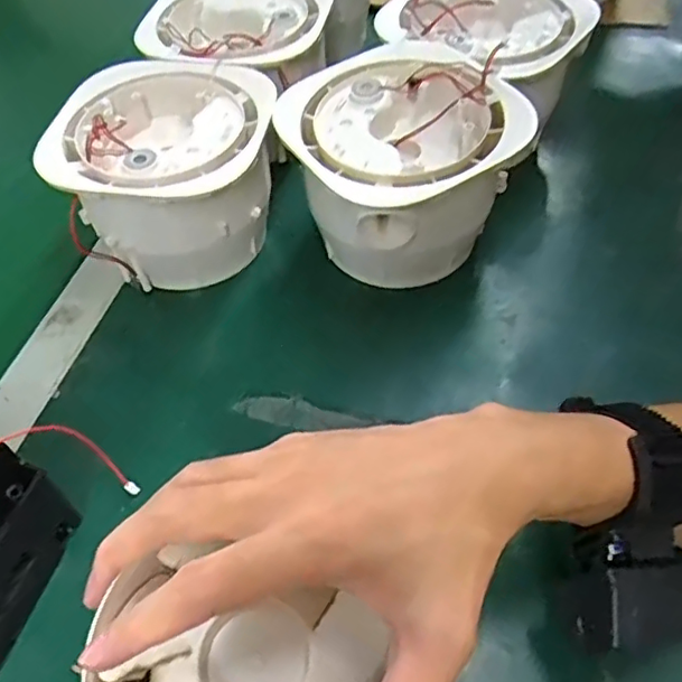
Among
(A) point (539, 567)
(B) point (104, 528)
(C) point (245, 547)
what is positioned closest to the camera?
(C) point (245, 547)

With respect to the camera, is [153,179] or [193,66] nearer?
[153,179]

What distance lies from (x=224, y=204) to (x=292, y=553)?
251mm

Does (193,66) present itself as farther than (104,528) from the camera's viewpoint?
Yes

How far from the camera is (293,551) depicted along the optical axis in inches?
8.03

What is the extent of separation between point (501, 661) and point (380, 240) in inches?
9.27

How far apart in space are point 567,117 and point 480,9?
142 mm

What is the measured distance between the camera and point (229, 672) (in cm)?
23.8

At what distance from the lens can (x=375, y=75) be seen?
44.4 centimetres

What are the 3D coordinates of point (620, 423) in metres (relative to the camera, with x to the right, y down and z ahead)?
(0.119, 0.035, 0.274)

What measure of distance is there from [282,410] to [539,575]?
0.166 m

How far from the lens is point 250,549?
0.202m

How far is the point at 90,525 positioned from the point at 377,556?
20.5cm

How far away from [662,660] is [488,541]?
137 millimetres

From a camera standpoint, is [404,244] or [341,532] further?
[404,244]

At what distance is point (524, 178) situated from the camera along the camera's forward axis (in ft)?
1.726

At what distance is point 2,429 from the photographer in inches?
15.22

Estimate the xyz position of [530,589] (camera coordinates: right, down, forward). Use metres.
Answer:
(0.090, 0.118, 0.306)

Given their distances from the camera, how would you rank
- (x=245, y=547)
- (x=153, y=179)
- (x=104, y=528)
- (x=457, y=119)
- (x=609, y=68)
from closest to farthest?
1. (x=245, y=547)
2. (x=104, y=528)
3. (x=153, y=179)
4. (x=457, y=119)
5. (x=609, y=68)

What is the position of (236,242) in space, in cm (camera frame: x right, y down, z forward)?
(-7.1, -6.7, 43.8)

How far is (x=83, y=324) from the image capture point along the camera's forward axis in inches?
17.20

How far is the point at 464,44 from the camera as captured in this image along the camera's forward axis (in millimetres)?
477

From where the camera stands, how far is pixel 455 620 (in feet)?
0.669
